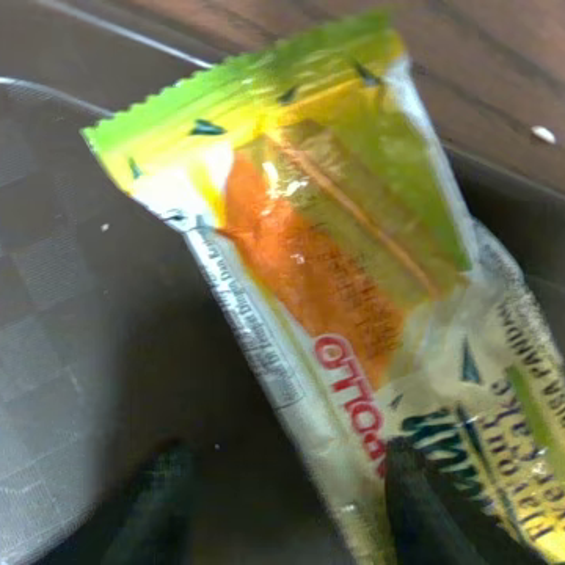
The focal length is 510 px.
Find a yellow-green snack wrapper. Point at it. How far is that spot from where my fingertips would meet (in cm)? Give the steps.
Where the fingertips would meet: at (276, 463), depth ≈ 9.5 cm
Yellow-green snack wrapper: at (372, 298), depth ≈ 8.9 cm
Forward = object depth - fingertip depth = 8.9 - 9.5 = -0.6 cm
Right of the fingertips ≈ 1.7 cm
Down from the fingertips ≈ -3.1 cm
Straight-line distance = √(forward² + right² + down²) = √((-0.6)² + 1.7² + (-3.1)²) = 3.6 cm
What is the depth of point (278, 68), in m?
0.09
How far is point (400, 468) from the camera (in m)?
0.08
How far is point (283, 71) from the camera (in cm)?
8.7
